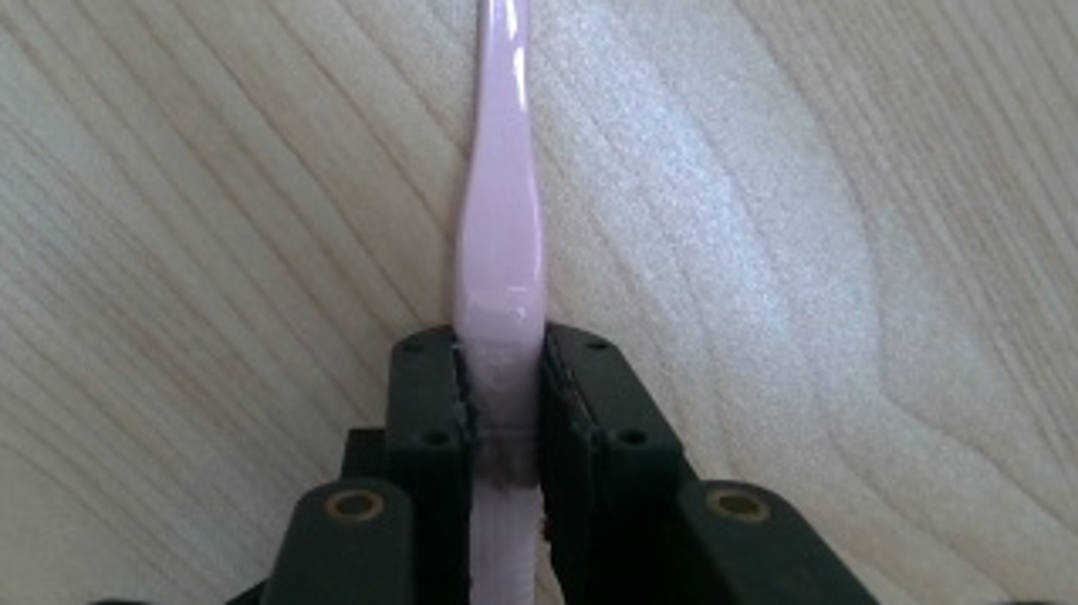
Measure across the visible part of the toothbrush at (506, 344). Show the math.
Actual span ≈ 1.0 cm
Opposite edges: (456, 344), (541, 345)
Span in pixels = sqrt((541 - 456)^2 + (345 - 344)^2) = 85 px
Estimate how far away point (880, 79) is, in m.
0.100
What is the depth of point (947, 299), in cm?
10.7
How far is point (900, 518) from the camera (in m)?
0.115
